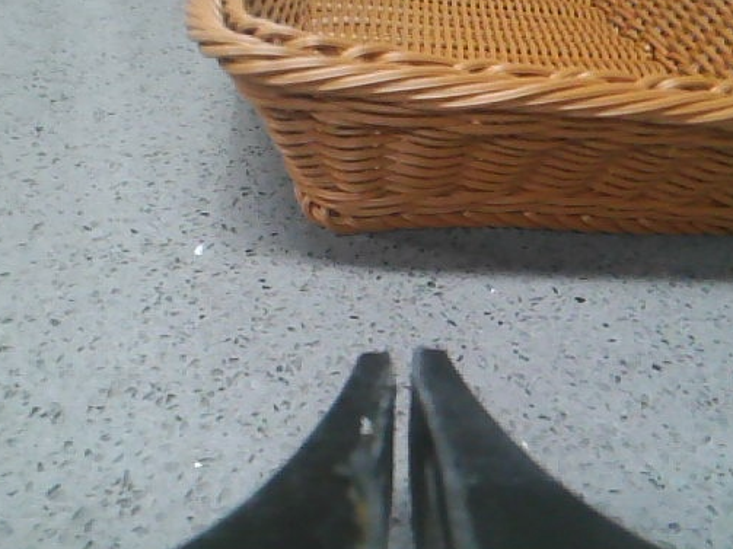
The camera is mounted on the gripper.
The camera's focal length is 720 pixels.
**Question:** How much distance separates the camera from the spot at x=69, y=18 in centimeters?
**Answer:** 32.6

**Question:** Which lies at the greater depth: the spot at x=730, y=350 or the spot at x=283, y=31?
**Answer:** spot at x=730, y=350

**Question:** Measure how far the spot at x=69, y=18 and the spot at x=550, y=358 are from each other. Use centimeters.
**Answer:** 26.6

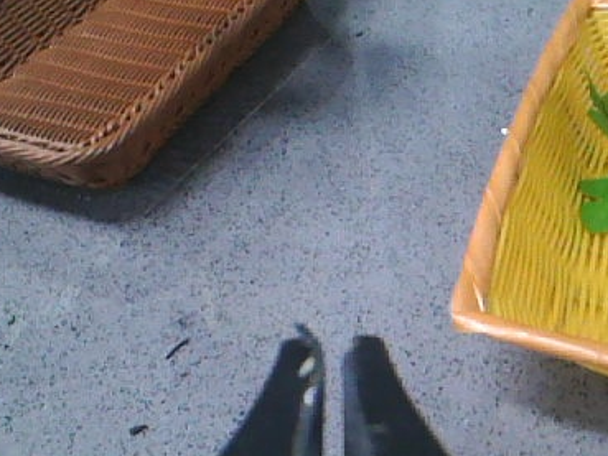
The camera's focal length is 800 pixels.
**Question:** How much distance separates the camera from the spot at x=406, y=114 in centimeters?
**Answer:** 55.8

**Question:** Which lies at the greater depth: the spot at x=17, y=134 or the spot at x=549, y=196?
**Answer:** spot at x=17, y=134

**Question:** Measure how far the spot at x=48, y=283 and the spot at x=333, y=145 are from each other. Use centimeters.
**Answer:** 20.2

